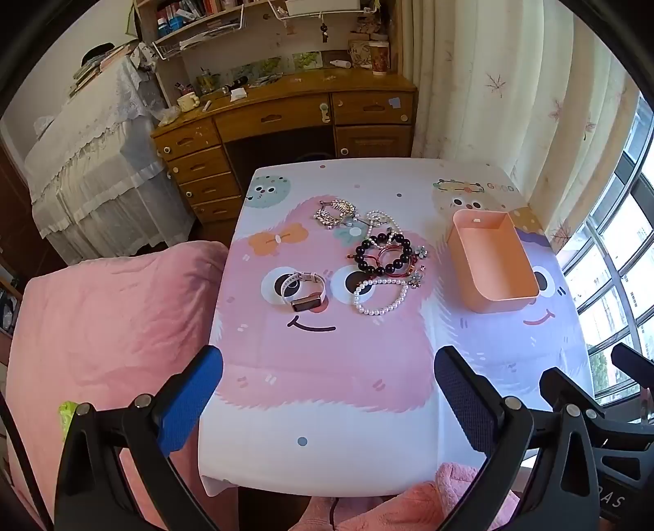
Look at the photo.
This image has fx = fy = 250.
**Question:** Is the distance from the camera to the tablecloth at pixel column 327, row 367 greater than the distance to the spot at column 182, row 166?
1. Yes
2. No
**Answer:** 2

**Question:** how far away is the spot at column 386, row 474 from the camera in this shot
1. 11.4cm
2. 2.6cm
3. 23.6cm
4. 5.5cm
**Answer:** 3

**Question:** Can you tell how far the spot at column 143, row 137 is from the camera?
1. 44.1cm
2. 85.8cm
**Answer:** 2

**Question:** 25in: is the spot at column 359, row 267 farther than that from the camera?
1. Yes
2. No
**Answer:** 2

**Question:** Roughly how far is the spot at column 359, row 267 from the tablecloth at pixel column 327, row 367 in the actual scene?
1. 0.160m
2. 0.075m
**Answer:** 1

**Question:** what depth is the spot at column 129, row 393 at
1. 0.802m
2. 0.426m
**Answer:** 2

